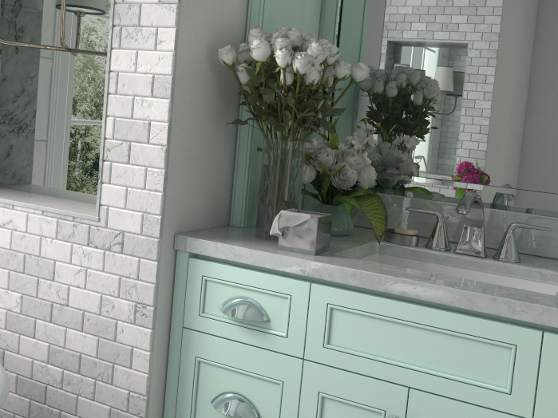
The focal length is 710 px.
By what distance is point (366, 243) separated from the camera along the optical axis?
225 centimetres

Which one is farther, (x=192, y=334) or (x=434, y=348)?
(x=192, y=334)

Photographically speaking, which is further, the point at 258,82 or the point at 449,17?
the point at 449,17

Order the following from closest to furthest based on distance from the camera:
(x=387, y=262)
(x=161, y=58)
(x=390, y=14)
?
(x=161, y=58)
(x=387, y=262)
(x=390, y=14)

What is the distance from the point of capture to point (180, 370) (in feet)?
7.02

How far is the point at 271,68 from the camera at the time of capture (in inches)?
81.2

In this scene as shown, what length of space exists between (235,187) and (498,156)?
0.89m

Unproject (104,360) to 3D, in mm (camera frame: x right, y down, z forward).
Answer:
(-525, 455, 2179)

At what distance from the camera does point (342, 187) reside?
2260mm

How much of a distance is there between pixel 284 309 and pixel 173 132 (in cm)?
59

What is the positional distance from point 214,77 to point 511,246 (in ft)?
3.43

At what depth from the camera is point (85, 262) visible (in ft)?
7.19

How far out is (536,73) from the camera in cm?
226

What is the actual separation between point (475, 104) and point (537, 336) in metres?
0.98

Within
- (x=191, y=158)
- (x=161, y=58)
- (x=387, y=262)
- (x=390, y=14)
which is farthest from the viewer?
(x=390, y=14)

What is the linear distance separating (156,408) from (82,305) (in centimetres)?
38

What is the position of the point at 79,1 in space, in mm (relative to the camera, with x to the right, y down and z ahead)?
(-675, -701, 2379)

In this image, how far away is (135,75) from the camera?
6.74ft

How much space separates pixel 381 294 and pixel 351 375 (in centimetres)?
22

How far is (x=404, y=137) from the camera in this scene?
250 centimetres

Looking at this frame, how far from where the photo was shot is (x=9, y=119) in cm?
257

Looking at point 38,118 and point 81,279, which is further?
point 38,118

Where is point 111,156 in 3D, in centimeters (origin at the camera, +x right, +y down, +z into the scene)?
(-50, -16, 212)
